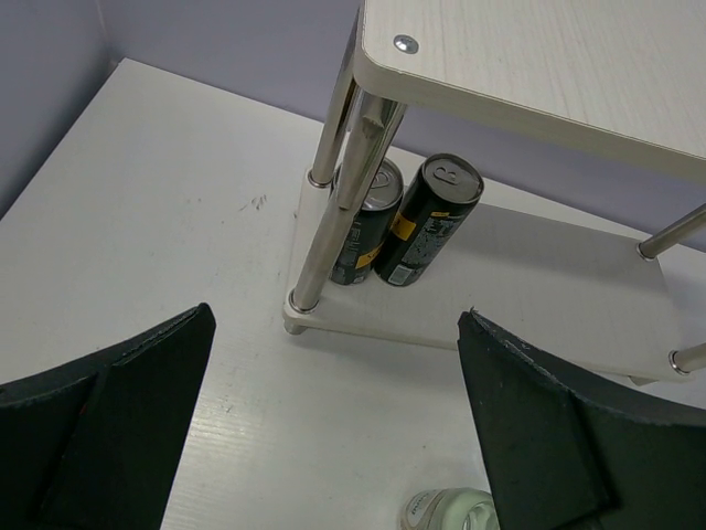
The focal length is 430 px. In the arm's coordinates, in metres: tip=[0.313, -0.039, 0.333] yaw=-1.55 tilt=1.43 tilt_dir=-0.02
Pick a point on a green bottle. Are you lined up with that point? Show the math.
Green bottle: pixel (461, 508)
Spot straight below the gripper: (254, 450)
Error right in the image ≈ 0.152 m
Error up in the image ≈ -0.049 m
Image right, in the arm's axes = (cos(yaw), sin(yaw)) = (cos(-1.55), sin(-1.55)) = (0.021, -1.000)
Image up, in the arm's axes = (-sin(yaw), cos(yaw)) = (1.000, 0.021)
Move = error right * image right + error up * image up = 0.152 * (0.021, -1.000) + (-0.049) * (1.000, 0.021) = (-0.046, -0.153) m
New position = tip + move = (0.313, -0.039) + (-0.046, -0.153) = (0.267, -0.192) m
Length of the move = sqrt((-0.046)^2 + (-0.153)^2) = 0.160 m
Lined up (within 0.02 m)? 0.160 >= 0.02, so no
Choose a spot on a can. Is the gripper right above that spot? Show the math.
Can: pixel (445, 192)
Spot straight below the gripper: (254, 450)
Error right in the image ≈ 0.112 m
Error up in the image ≈ 0.171 m
Image right, in the arm's axes = (cos(yaw), sin(yaw)) = (cos(-1.55), sin(-1.55)) = (0.021, -1.000)
Image up, in the arm's axes = (-sin(yaw), cos(yaw)) = (1.000, 0.021)
Move = error right * image right + error up * image up = 0.112 * (0.021, -1.000) + 0.171 * (1.000, 0.021) = (0.173, -0.108) m
New position = tip + move = (0.313, -0.039) + (0.173, -0.108) = (0.486, -0.147) m
Length of the move = sqrt(0.173^2 + (-0.108)^2) = 0.204 m
Lined up (within 0.02 m)? 0.204 >= 0.02, so no
